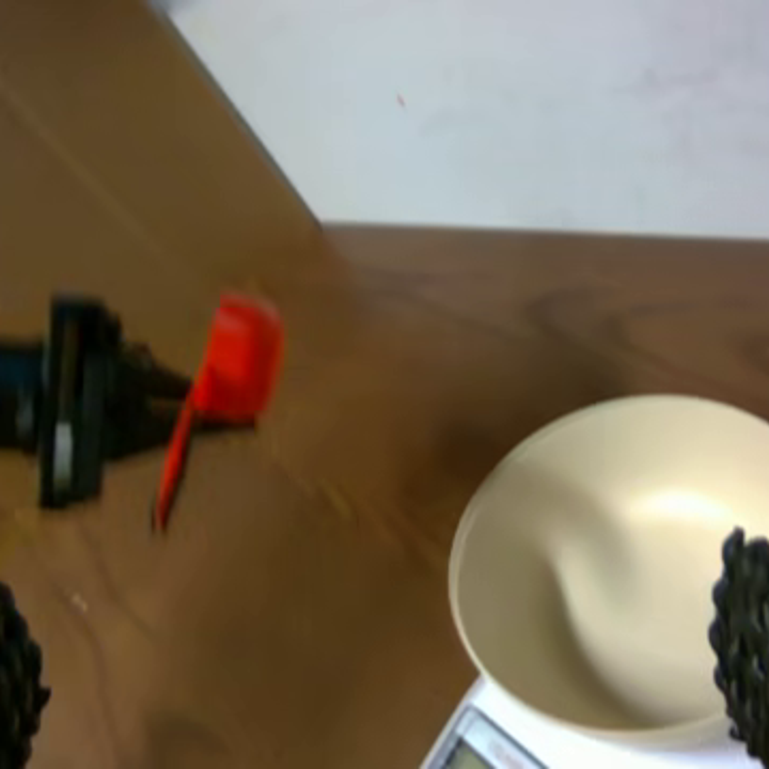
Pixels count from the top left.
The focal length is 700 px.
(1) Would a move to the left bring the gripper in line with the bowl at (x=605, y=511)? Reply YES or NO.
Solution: NO
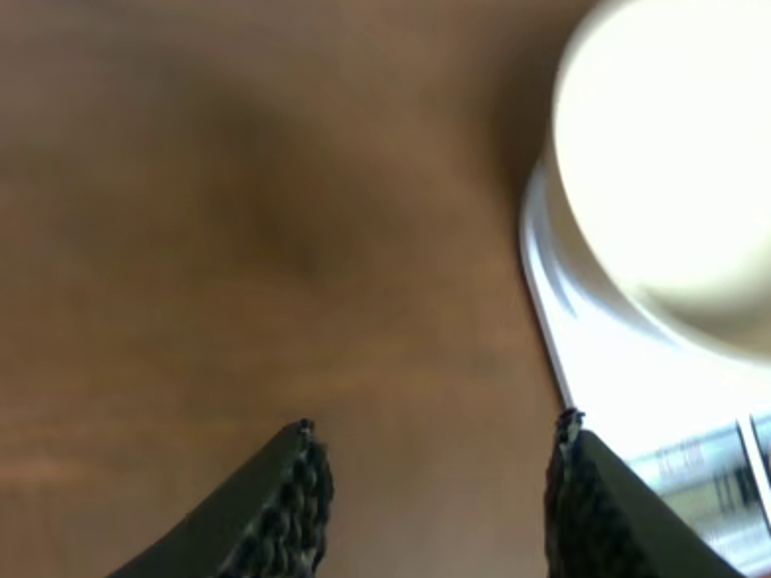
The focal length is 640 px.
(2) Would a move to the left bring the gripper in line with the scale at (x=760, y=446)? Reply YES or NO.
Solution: NO
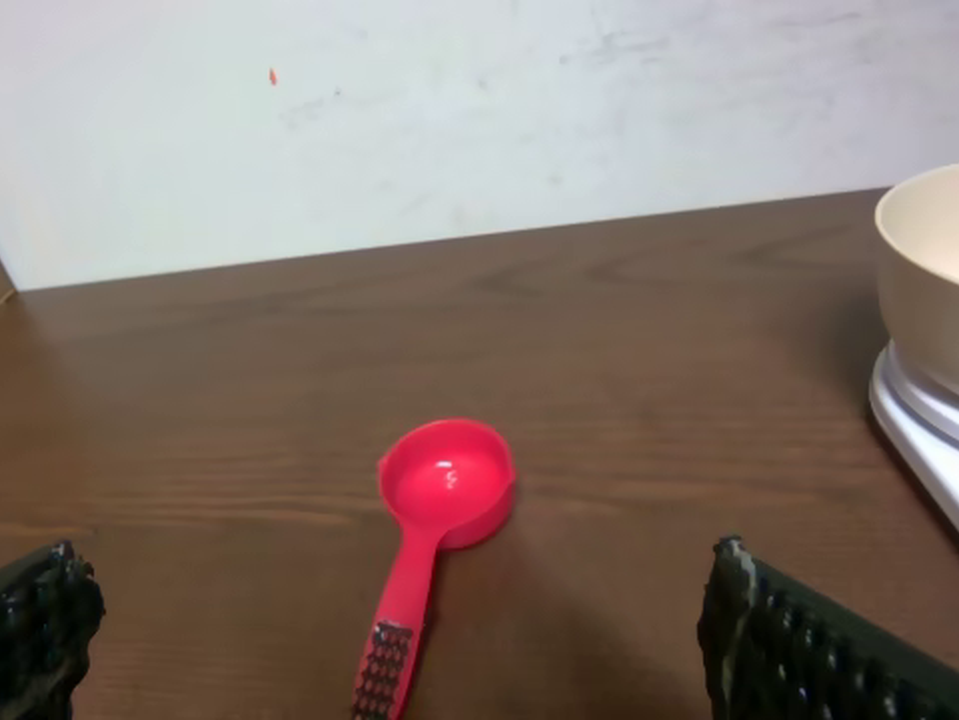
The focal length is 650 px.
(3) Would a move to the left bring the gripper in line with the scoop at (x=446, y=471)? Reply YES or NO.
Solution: NO
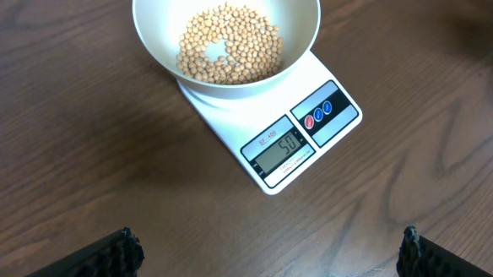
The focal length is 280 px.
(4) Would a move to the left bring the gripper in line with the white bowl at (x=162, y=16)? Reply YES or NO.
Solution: YES
